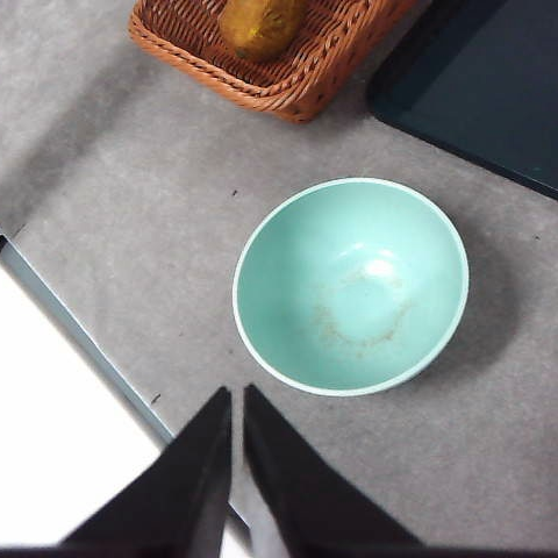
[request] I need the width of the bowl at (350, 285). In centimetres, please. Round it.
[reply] I'd say 12 cm.
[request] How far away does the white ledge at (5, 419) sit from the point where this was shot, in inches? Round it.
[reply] Close to 15 in.
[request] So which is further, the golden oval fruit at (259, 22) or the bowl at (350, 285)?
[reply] I'd go with the golden oval fruit.
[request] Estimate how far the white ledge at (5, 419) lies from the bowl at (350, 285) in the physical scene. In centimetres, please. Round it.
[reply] 27 cm or so.
